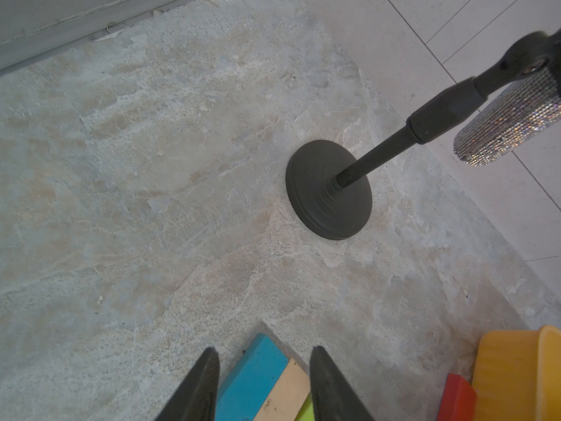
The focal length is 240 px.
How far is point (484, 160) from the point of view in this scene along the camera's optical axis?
0.22 m

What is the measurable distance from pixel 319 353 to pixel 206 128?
21.2 cm

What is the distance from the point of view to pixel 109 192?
0.577 ft

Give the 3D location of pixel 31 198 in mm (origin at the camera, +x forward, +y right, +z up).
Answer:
(153, -173, 8)

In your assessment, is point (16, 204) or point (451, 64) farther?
point (451, 64)

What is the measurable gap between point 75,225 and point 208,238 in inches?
3.70

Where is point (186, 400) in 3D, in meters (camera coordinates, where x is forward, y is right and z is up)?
(0.062, -0.026, -0.050)

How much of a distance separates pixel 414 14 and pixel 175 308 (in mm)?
442

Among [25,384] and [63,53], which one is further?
[63,53]

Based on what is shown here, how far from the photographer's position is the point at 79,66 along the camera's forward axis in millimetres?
194

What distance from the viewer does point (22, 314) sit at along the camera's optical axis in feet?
0.44

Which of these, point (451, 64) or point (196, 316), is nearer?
point (196, 316)

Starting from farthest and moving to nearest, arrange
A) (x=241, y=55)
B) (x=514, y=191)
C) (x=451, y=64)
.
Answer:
(x=514, y=191)
(x=451, y=64)
(x=241, y=55)

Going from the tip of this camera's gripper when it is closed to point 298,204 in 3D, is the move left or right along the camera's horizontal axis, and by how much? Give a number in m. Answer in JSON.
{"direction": "right", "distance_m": 0.023}

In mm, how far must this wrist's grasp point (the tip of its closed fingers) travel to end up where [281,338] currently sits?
121

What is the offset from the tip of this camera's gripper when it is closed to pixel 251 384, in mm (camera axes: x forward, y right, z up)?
(77, -16, -67)

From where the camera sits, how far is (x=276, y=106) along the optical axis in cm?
28.3

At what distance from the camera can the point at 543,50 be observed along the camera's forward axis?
0.13 metres

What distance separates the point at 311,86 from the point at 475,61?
8.70 inches

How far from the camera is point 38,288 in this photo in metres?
0.14

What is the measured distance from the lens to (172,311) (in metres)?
0.17

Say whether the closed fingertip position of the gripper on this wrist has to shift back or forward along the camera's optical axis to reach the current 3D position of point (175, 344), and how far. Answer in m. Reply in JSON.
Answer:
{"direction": "forward", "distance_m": 0.072}

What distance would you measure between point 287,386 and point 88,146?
23.6 cm

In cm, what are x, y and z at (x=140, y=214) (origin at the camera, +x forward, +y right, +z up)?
(18.1, -11.2, -0.3)

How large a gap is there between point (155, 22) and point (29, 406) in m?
0.31

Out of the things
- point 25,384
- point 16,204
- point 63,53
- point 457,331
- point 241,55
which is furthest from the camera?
point 457,331

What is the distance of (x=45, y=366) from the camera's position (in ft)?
0.43
